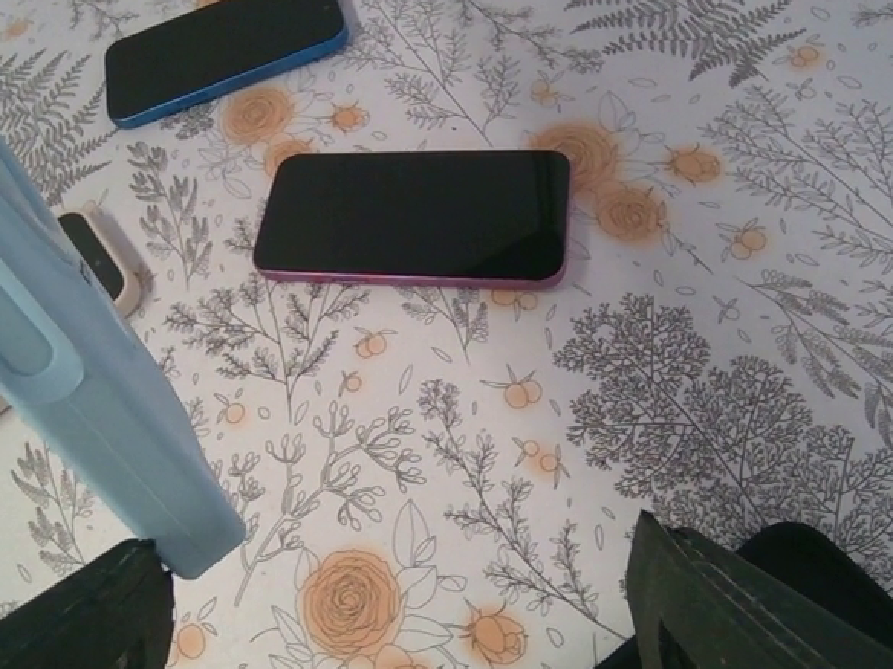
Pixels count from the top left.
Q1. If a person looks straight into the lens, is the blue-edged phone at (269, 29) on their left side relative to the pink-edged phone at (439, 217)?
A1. no

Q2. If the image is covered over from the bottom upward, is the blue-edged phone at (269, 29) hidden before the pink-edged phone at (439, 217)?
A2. no

